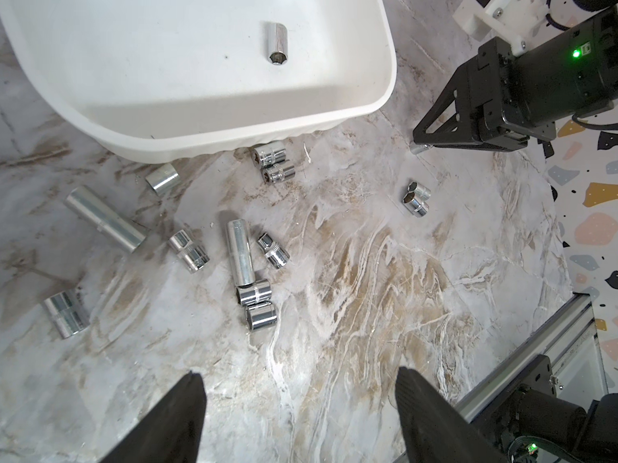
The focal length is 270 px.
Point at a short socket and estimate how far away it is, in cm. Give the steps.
Pixel: (277, 255)
Edge pixels: (259, 238), (285, 264)
Apparent size = √((285 − 259)² + (264 − 238)²) = 37 px
True size ≈ 2.9 cm
Distance from the camera = focal length × true size ÷ apparent size = 270 × 2.9 ÷ 37 = 21.2 cm
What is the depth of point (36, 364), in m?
0.161
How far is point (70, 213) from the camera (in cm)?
17.4
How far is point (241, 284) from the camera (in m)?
0.206
